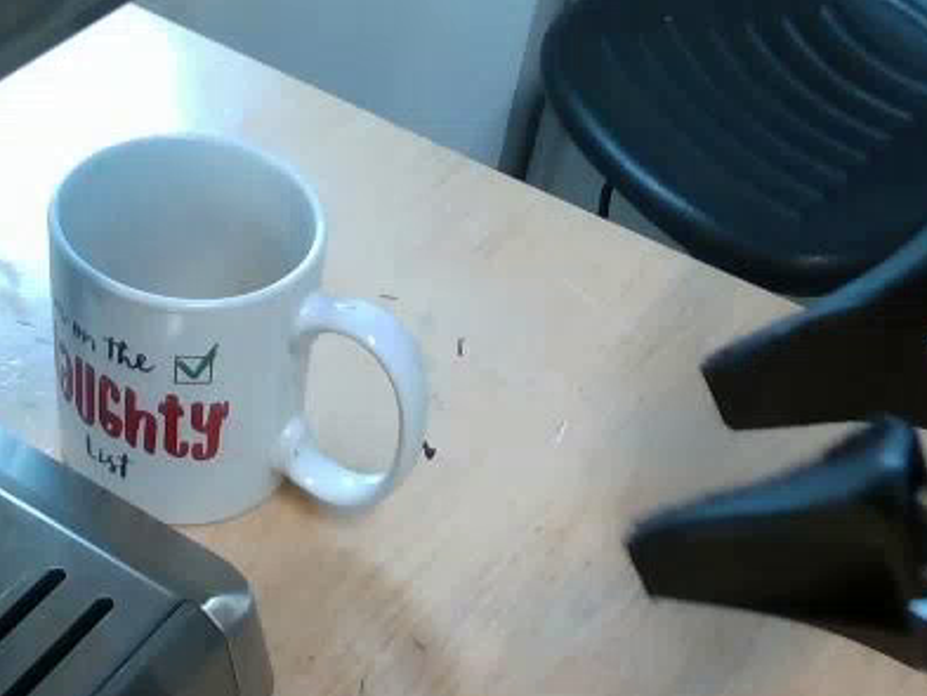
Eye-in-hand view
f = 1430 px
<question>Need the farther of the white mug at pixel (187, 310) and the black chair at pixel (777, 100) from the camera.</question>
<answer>the black chair</answer>
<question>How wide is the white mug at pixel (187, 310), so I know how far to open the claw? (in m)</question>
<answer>about 0.102 metres</answer>
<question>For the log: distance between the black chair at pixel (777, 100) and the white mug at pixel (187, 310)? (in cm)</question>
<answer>about 79.1 centimetres</answer>
